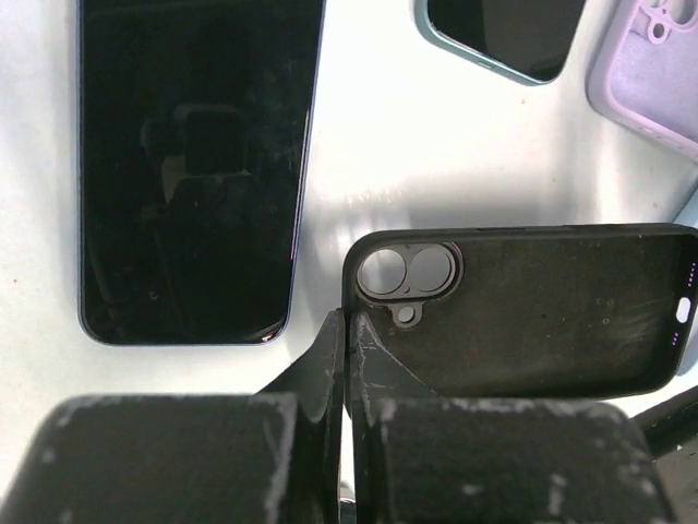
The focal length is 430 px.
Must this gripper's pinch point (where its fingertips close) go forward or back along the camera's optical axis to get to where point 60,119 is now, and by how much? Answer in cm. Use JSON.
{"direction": "back", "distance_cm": 1.9}

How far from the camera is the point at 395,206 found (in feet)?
0.58

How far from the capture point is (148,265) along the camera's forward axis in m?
0.14

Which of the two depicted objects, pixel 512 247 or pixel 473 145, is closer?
pixel 512 247

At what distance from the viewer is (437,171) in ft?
0.59

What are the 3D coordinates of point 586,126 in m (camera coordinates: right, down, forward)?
(0.111, -0.066, 0.202)

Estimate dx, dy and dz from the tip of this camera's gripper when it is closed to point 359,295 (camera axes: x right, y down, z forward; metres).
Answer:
(0.004, -0.007, 0.002)

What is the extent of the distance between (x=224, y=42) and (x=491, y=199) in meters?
0.13

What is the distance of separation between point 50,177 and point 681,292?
240 millimetres

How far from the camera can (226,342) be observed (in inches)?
6.35

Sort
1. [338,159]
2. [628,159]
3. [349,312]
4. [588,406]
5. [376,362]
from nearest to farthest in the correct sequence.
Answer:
[588,406] < [376,362] < [349,312] < [338,159] < [628,159]

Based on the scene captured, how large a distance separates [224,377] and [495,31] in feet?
0.57

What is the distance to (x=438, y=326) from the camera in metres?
0.16

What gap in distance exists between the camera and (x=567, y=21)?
177 mm

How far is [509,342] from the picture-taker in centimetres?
16.9

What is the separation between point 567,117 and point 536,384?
123 millimetres

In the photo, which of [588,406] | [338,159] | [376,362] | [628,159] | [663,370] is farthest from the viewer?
[628,159]

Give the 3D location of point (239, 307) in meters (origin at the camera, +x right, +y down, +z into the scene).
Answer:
(-0.042, 0.016, 0.158)

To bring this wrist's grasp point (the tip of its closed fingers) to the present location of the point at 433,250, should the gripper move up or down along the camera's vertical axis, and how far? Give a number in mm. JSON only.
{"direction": "up", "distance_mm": 23}

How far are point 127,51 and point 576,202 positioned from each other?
200 millimetres

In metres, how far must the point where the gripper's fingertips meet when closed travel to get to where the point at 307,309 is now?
0.03

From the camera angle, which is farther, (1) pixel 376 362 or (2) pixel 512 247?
(2) pixel 512 247

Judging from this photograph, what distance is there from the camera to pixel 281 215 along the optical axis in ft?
0.51

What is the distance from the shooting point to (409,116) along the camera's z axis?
0.17 m

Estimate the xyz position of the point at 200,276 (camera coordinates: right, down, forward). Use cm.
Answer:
(-5.4, 0.4, 15.0)

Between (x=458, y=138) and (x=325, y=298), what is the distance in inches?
3.45

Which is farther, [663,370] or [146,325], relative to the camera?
[663,370]
